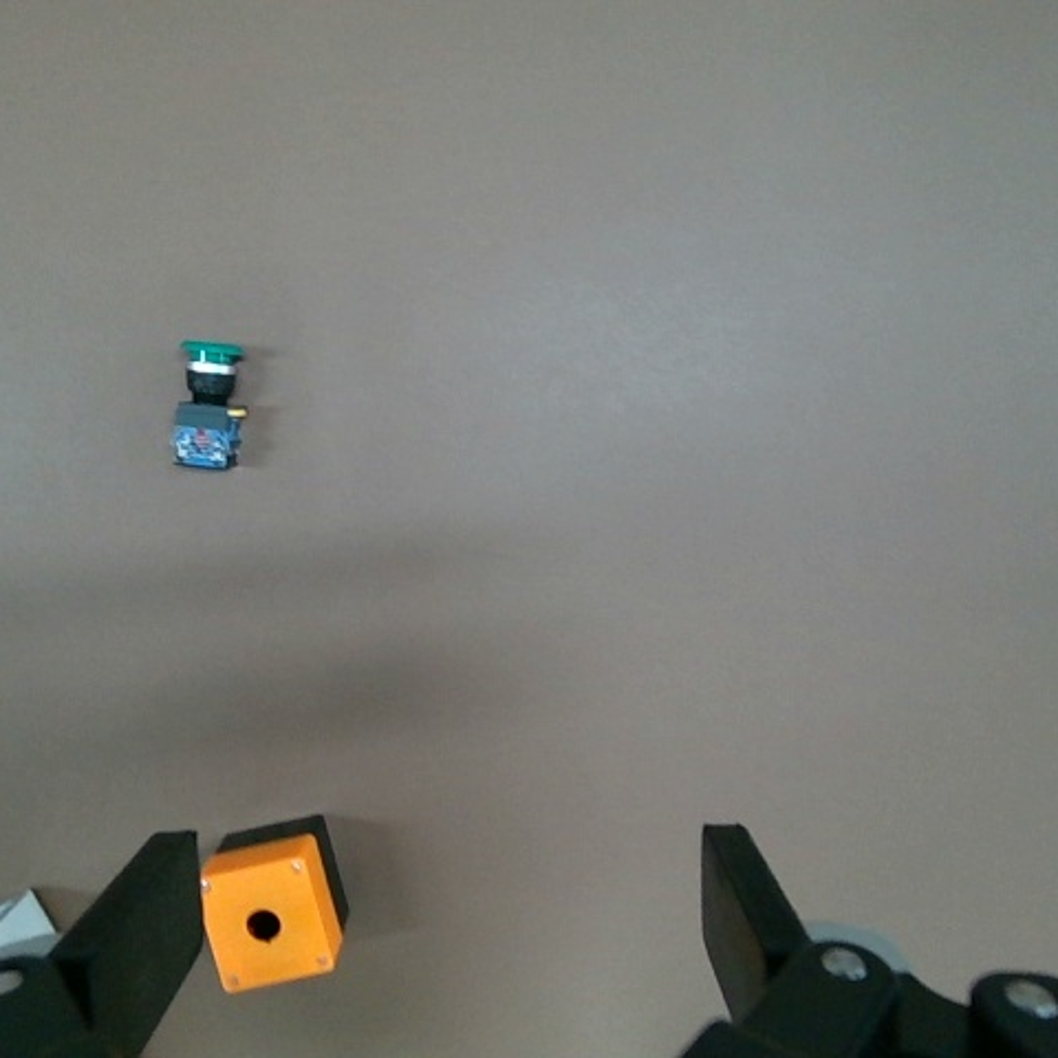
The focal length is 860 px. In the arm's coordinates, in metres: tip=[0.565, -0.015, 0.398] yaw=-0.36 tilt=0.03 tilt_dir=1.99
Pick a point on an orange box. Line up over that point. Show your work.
Orange box: pixel (272, 904)
Where the gripper would land: (497, 563)
Error right in the image ~ -0.144 m
Error up in the image ~ -0.208 m
Image right, in the arm's axes = (cos(yaw), sin(yaw)) = (cos(-0.36), sin(-0.36)) = (0.936, -0.352)
Image up, in the arm's axes = (-sin(yaw), cos(yaw)) = (0.352, 0.936)
Move = error right * image right + error up * image up = -0.144 * (0.936, -0.352) + (-0.208) * (0.352, 0.936) = (-0.208, -0.144) m
Target = tip + move = (0.565, -0.015) + (-0.208, -0.144) = (0.357, -0.159) m
Length of the move = sqrt((-0.208)**2 + (-0.144)**2) = 0.253 m
Lined up before the move (within 0.02 m)? 0.253 >= 0.02, so no
